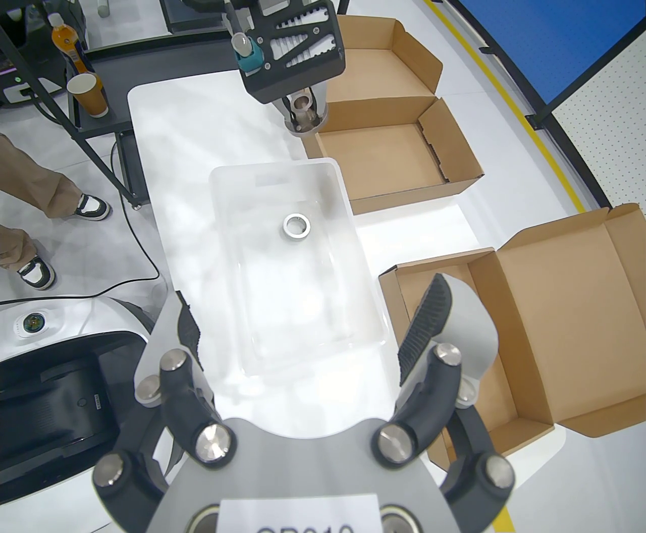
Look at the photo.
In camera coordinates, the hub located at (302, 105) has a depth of 11.6 inches.
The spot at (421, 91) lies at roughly 20.4 inches from the camera.
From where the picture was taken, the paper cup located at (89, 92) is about 23.1 inches away.
